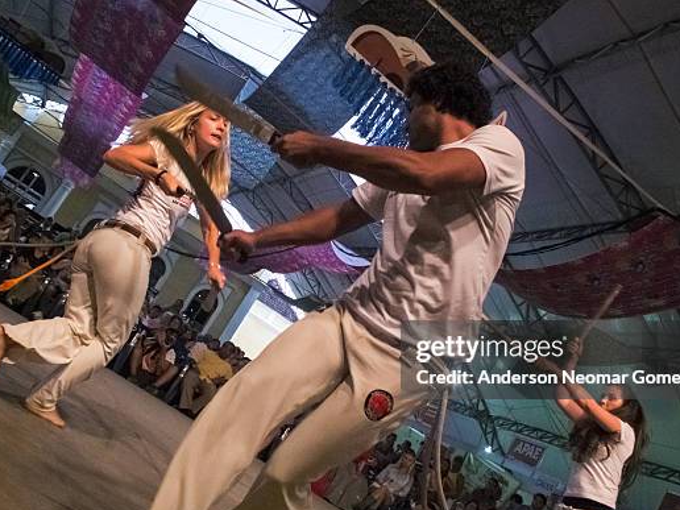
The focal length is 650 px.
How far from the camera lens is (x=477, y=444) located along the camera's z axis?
17.9 meters

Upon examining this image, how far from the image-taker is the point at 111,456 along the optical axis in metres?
3.16

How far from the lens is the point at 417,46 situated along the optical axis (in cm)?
587

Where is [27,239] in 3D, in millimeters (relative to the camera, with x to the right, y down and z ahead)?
(-5620, -284, 11541)

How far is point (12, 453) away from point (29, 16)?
62.5ft

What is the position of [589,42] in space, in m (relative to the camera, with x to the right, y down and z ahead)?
(3.39, -2.88, 8.89)

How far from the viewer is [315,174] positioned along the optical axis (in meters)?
17.3

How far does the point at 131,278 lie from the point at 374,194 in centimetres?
154

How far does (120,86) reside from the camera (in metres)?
9.94

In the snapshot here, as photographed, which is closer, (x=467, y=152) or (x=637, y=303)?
(x=467, y=152)

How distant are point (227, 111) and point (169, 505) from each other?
1.02 meters

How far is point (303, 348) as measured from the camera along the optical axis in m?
1.84

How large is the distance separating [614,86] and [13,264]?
940cm

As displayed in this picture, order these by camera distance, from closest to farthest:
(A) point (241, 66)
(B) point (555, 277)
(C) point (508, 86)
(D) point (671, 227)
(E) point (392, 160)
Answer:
(E) point (392, 160) → (D) point (671, 227) → (B) point (555, 277) → (C) point (508, 86) → (A) point (241, 66)

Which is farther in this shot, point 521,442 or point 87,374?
point 521,442

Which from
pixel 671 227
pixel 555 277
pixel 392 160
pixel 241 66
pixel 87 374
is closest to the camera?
pixel 392 160

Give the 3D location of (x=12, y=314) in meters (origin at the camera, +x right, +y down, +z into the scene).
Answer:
(-4.42, 0.80, 8.67)

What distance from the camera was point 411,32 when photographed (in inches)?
242

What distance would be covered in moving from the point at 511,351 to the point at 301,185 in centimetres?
1579

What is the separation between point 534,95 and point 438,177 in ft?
10.1

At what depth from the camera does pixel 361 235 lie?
17.7 metres

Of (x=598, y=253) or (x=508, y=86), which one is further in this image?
(x=508, y=86)

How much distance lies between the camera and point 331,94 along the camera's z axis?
31.1 feet
